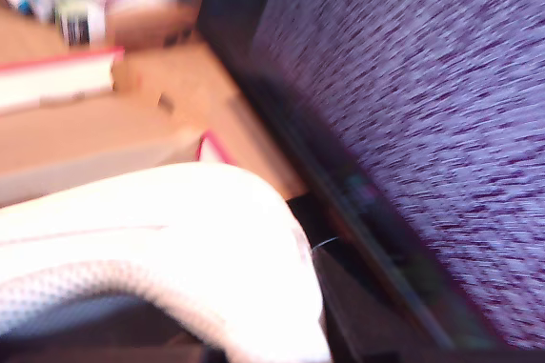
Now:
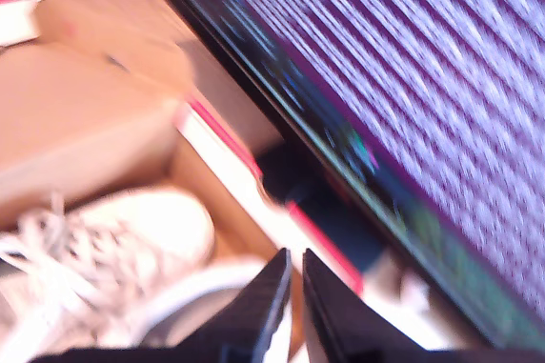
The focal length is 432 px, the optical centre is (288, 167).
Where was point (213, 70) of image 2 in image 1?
[249, 118]
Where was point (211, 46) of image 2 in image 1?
[248, 95]
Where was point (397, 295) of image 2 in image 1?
out of view
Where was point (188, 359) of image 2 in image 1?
on the gripper
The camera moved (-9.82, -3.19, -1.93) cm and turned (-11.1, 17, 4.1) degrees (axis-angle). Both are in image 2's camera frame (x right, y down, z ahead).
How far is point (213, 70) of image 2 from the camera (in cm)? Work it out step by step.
Same point in image 1: (249, 118)
Lens distortion: small
Without the rotation = (249, 118) rotated by (11.1, -17, -4.1) degrees = (100, 30)
Disparity in x = 100 − 213 = -113 px
Pixels from centre = 100 − 288 = -188 px
Depth = (focal length × move right − pixels from centre × move ahead) / disparity = (432 × (-9.82) − (-188) × (-1.93)) / (-113) = (-4242.24 − 362.84) / (-113) = -4605.08 / (-113) = 40.8 cm
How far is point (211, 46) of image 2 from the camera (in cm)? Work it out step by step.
Same point in image 1: (248, 95)
Lens distortion: small
Without the rotation = (248, 95) rotated by (11.1, -17, -4.1) degrees = (95, 3)
Disparity in x = 95 − 211 = -116 px
Pixels from centre = 95 − 288 = -193 px
Depth = (focal length × move right − pixels from centre × move ahead) / disparity = (432 × (-9.82) − (-193) × (-1.93)) / (-116) = (-4242.24 − 372.49) / (-116) = -4614.73 / (-116) = 39.8 cm
